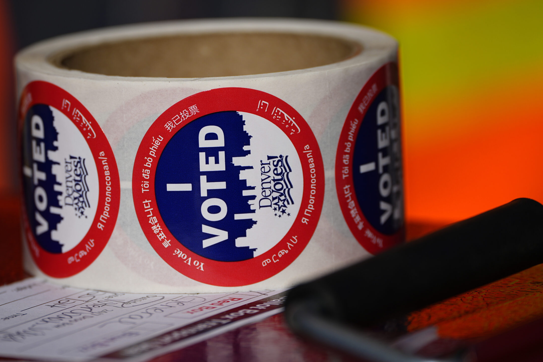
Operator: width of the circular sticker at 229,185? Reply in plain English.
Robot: Approximately 46 mm.
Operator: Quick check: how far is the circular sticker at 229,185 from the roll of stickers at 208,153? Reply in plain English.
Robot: 9 mm or so.
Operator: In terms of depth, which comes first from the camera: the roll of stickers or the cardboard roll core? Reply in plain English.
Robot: The roll of stickers, it seems.
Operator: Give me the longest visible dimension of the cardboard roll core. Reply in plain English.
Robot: 91 mm, roughly.
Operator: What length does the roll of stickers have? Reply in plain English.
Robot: I'd put the roll of stickers at 91 mm.
